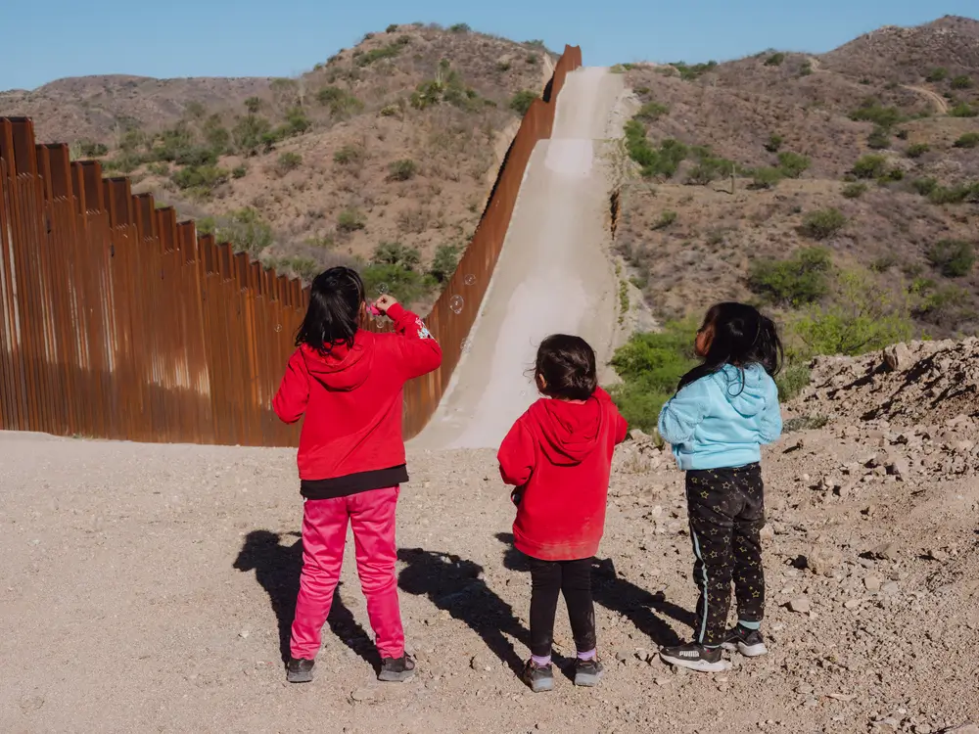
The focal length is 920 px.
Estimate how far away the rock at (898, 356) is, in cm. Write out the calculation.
Edge pixels: (884, 362), (912, 352)
Actual size ≈ 29.7 cm
Apparent size = √((912 − 884)² + (362 − 352)²) = 30 px
Distance = focal length × actual size ÷ apparent size = 920 × 29.7 ÷ 30 = 910.8 cm
